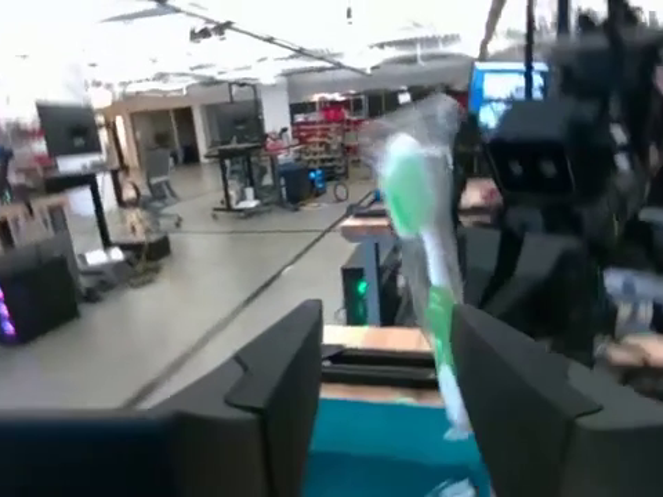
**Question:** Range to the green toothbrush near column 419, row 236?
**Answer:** around 15 centimetres

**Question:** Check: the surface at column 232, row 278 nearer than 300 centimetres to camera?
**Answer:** no

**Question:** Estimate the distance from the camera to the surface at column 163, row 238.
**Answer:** around 485 centimetres

